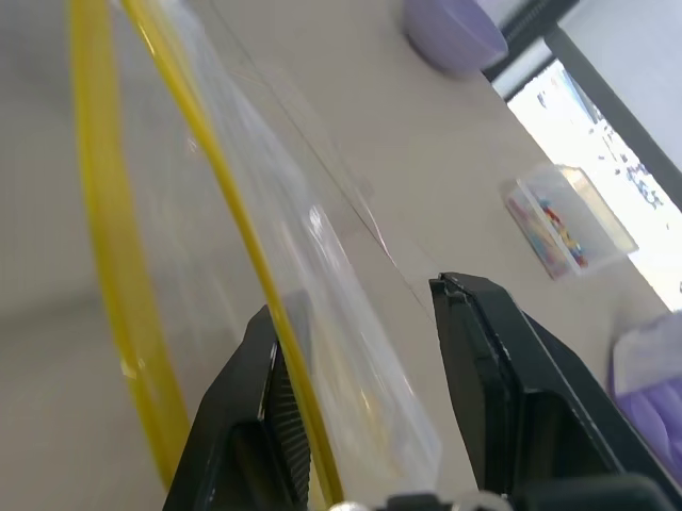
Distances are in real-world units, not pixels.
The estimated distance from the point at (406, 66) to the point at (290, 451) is 39.0 cm.
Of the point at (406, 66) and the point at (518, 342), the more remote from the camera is the point at (406, 66).
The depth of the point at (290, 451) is 7.0 cm.
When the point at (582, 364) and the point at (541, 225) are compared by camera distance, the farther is the point at (541, 225).
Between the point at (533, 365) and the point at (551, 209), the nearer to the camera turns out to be the point at (533, 365).
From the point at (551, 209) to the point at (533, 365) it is 37.2 cm.
